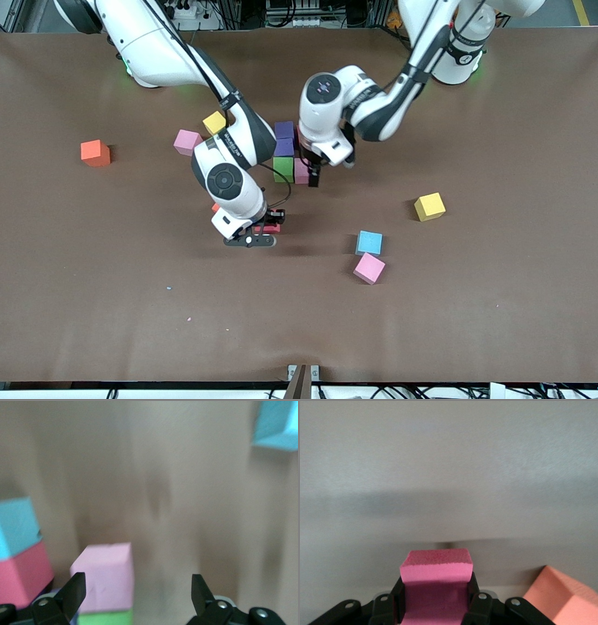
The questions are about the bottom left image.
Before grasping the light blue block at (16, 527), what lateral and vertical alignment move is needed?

To center the light blue block at (16, 527) on the tool axis, the gripper moves 5.7 inches left and 1.7 inches up.

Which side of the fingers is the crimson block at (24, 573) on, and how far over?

Seen from the wrist camera, the crimson block at (24, 573) is offset from the fingertips by 5.4 inches left.

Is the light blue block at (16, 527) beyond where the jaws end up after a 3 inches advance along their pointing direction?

No

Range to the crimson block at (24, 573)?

The crimson block at (24, 573) is at a depth of 8.2 inches.

